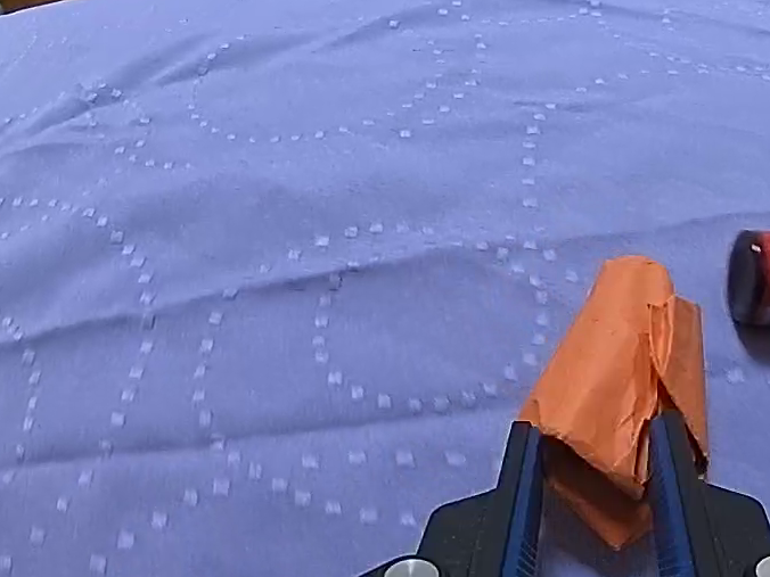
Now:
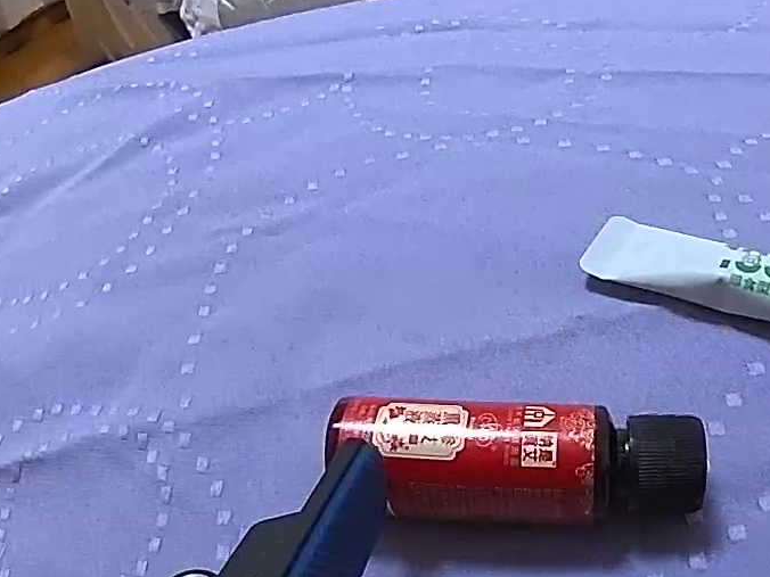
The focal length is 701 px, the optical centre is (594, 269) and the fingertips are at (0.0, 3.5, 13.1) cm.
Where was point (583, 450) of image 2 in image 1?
out of view
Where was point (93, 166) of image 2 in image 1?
[335, 37]
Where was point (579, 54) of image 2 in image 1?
out of view
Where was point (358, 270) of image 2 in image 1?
[674, 147]
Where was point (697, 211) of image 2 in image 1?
out of view
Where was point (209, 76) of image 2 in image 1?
out of view
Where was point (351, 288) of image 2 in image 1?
[672, 159]
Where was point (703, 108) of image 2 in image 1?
out of view
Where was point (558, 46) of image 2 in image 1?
[764, 14]
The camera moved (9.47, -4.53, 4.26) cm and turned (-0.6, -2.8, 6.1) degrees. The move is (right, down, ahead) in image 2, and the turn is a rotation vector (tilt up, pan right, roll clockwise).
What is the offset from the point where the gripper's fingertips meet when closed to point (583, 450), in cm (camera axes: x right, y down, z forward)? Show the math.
In image 1: out of view, so can't triangulate
Estimated depth ≈ 12.1 cm
Right of the camera = (x − centre x) × depth / focal length = (583 − 594) × 12.1 / 701 = -0.2 cm
Down from the camera = (y − centre y) × depth / focal length = (450 − 269) × 12.1 / 701 = 3.1 cm
Offset = (right, down, depth) − fingertips = (-0.2, 3.1, 12.1) − (0.0, 3.5, 13.1) = (-0.2, -0.4, -1.0) cm
If I closed now, would that point be between the fingertips? yes
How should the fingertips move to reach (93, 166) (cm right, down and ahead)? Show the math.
In image 1: (335, 37)
Lens distortion: too large to triangulate
Estimated depth ≈ 21.8 cm
Right of the camera ≈ -19.4 cm
Down from the camera ≈ -4.0 cm
Offset = (right, down, depth) − fingertips = (-19.4, -4.0, 21.8) − (0.0, 3.5, 13.1) = (-19.4, -7.5, 8.7) cm
If I closed now, would that point be between the fingertips? no
